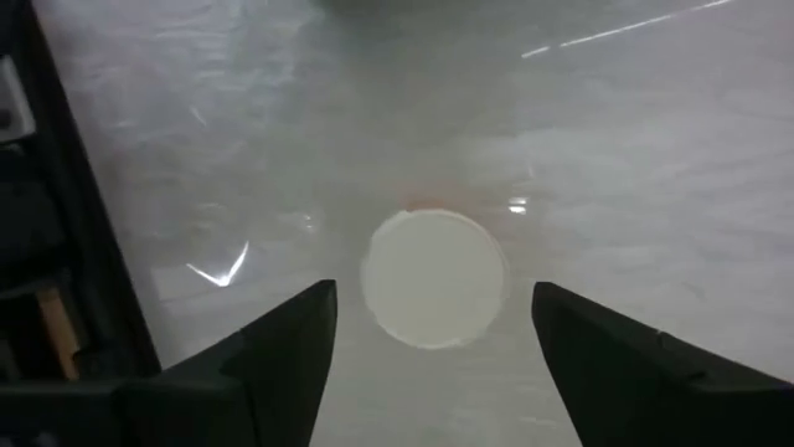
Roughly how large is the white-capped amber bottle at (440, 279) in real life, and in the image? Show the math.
Actual size ≈ 4.9 cm
Edges: (360, 279), (506, 279)
Size in pixels = 506 - 360 = 146 px
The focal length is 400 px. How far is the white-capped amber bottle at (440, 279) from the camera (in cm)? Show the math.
Depth = focal length · actual size / size in pixels = 400 · 4.9 / 146 = 13.4 cm
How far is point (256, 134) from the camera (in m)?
0.191
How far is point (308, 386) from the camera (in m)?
0.083
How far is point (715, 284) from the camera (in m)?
0.190
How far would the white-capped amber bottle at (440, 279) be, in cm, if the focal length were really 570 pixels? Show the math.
Depth = focal length · actual size / size in pixels = 570 · 4.9 / 146 = 19.1 cm
